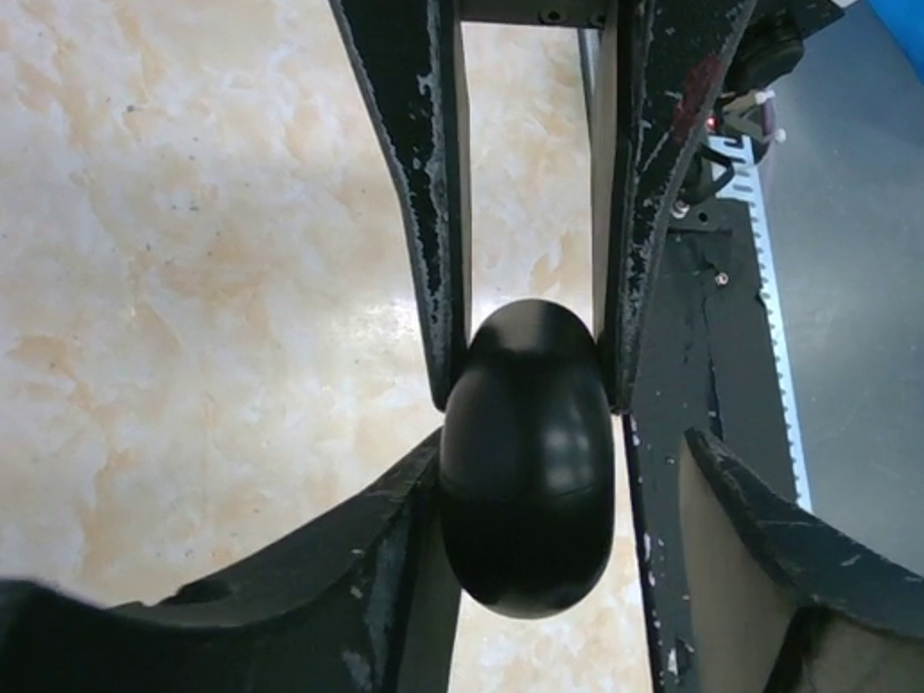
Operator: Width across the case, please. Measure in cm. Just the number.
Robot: 2.4
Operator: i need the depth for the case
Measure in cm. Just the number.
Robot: 10.2
